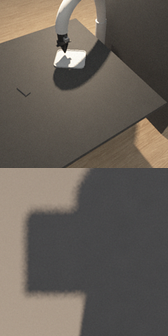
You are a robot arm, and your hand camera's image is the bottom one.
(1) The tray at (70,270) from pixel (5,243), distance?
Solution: 2.3 cm.
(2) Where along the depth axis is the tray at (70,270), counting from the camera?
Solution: 13.7 cm.
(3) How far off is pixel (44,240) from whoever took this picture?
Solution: 13.8 cm.
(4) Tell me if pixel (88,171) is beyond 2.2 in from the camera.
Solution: Yes.
